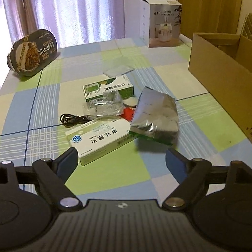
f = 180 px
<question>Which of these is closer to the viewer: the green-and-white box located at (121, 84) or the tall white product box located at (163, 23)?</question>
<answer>The green-and-white box.</answer>
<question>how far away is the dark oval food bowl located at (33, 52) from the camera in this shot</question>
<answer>526 millimeters.</answer>
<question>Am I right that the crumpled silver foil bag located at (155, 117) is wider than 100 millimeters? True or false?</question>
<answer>False.</answer>
